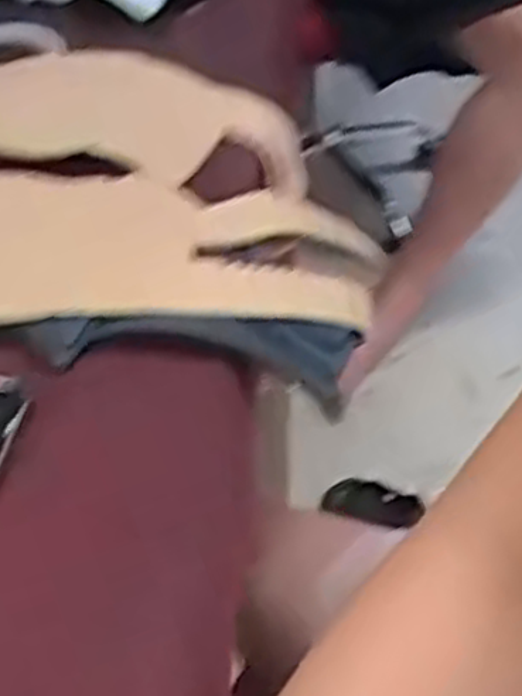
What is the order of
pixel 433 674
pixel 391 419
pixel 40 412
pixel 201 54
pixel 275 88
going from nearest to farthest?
pixel 433 674 < pixel 40 412 < pixel 201 54 < pixel 275 88 < pixel 391 419

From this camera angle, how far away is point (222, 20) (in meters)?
0.84

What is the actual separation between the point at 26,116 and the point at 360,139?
3.672ft

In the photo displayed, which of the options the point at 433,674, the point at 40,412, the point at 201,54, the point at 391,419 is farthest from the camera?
the point at 391,419

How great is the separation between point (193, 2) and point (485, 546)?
62.9cm

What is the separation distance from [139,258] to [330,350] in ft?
0.43

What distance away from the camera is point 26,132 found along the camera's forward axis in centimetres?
63.3

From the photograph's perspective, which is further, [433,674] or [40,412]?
[40,412]

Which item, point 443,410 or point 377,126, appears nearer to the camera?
point 443,410

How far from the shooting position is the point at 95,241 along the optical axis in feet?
1.95

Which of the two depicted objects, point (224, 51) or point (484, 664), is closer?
point (484, 664)

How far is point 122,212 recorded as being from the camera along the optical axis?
1.980ft

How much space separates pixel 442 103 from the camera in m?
1.78

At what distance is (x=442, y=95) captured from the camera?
176.8cm

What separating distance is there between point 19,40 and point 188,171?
0.20 meters

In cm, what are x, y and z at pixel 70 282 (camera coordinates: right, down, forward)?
(-11.5, -3.9, 59.1)

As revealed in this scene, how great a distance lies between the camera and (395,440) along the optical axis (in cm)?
136.5

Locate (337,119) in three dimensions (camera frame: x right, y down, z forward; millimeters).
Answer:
(121, -364, 1649)

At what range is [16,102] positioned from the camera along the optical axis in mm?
663

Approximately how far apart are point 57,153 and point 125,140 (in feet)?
0.15

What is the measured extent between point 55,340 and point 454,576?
0.29 meters

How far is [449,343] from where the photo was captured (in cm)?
141.8

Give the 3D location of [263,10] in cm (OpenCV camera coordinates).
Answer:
(0.1, -28.4, 87.5)
